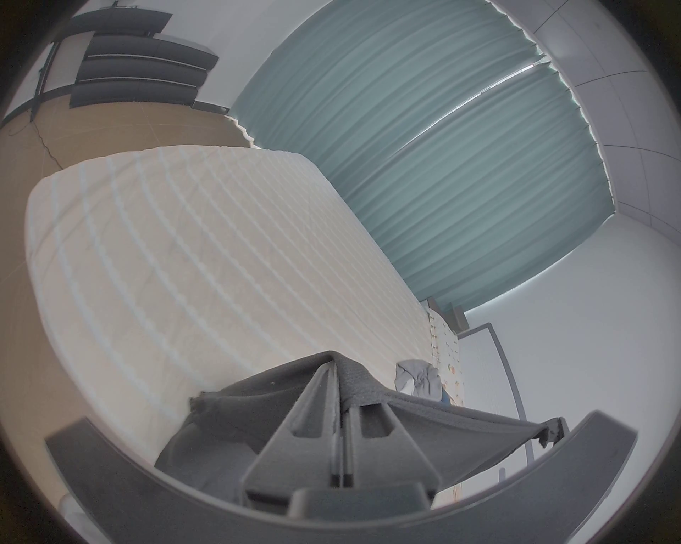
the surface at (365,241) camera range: 1.19m
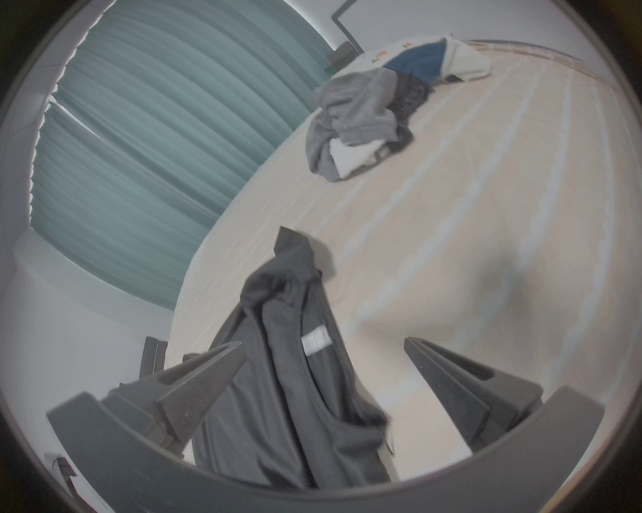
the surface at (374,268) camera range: 0.18m
